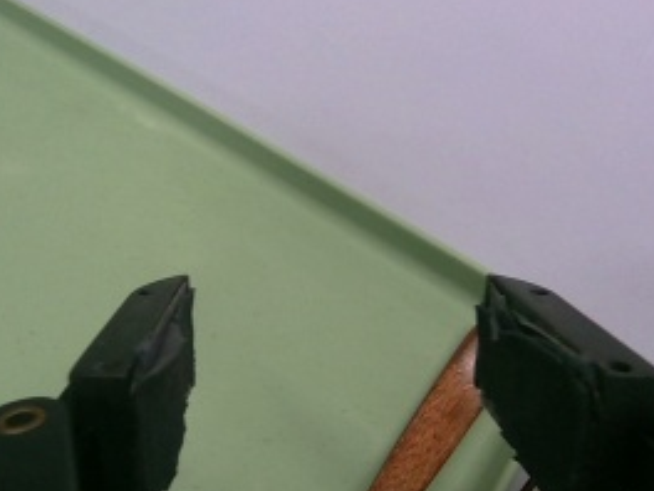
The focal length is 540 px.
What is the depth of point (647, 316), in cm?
18.1
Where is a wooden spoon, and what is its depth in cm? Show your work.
Location: (452, 405)
Edge pixels: (392, 454), (432, 480)
Apparent span = √((432 − 392)² + (480 − 454)²) = 48 px
Actual span ≈ 1.3 cm
Distance from the camera = focal length × actual span ÷ apparent span = 540 × 1.3 ÷ 48 = 14.6 cm
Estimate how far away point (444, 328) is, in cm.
17.5
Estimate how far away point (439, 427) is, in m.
0.15
